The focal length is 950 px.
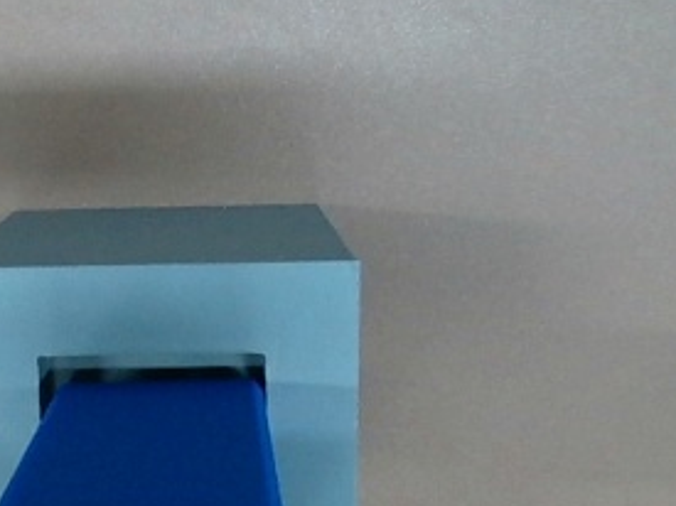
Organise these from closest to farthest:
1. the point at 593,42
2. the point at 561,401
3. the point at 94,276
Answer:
1. the point at 94,276
2. the point at 593,42
3. the point at 561,401

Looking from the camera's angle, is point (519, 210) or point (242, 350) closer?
point (242, 350)

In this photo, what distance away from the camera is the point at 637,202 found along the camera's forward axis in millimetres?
295

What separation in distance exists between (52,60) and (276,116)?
6.6 centimetres

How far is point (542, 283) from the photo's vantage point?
0.971 ft

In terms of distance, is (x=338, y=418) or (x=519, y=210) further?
(x=519, y=210)

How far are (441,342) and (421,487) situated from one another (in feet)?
0.156

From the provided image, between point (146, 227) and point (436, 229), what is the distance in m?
0.090

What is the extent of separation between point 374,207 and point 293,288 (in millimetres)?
85

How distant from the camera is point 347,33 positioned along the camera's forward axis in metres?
0.274

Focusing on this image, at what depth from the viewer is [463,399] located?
0.300 m

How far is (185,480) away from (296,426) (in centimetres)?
5.9

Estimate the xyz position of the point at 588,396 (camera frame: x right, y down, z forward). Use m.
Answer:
(0.076, 0.044, 0.305)

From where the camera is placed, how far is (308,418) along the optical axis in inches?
8.31

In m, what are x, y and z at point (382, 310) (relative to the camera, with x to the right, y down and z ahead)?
(0.013, 0.017, 0.291)

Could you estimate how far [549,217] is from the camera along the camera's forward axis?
29.2 cm

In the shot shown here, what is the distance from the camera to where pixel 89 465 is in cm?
15.9

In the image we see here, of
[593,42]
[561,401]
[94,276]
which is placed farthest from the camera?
[561,401]

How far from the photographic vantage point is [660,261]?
0.983ft

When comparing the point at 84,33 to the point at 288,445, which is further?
the point at 84,33

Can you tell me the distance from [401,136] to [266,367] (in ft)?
0.329

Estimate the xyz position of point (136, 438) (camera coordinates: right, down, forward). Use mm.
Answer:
(-37, 35, 173)

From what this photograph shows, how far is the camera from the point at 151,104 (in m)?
0.270
